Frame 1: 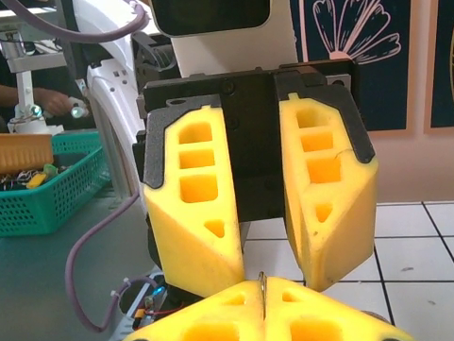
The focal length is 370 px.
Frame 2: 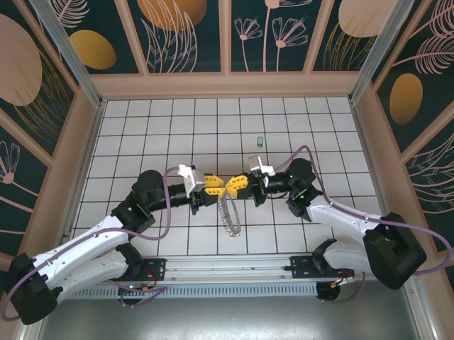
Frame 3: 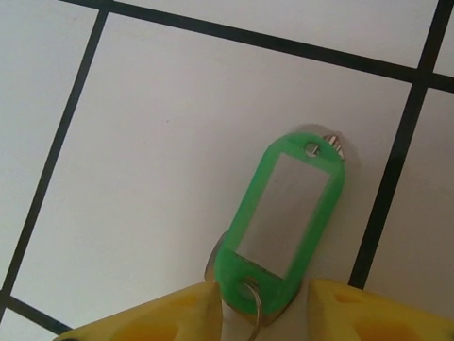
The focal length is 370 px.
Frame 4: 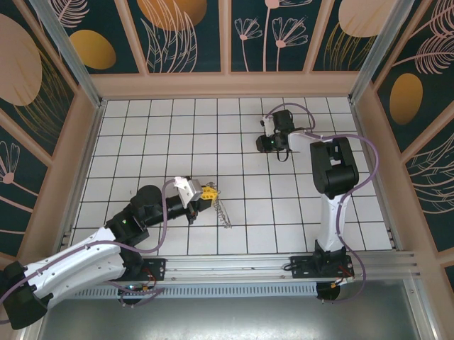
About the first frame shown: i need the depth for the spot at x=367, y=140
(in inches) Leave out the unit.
4.5

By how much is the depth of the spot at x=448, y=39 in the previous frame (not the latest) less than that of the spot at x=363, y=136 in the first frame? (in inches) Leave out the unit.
1.0

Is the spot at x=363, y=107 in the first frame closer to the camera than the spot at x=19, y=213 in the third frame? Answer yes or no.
No

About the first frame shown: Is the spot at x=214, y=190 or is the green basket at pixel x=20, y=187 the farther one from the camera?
green basket at pixel x=20, y=187

